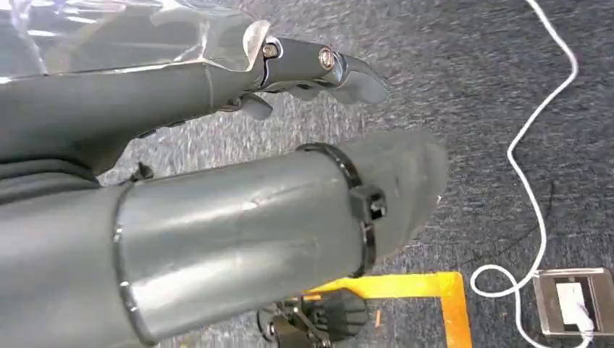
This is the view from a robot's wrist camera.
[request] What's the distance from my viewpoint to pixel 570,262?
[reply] 56.8 centimeters.
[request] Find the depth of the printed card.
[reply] Not in frame.
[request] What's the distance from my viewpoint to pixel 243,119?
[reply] 77.4 centimeters.
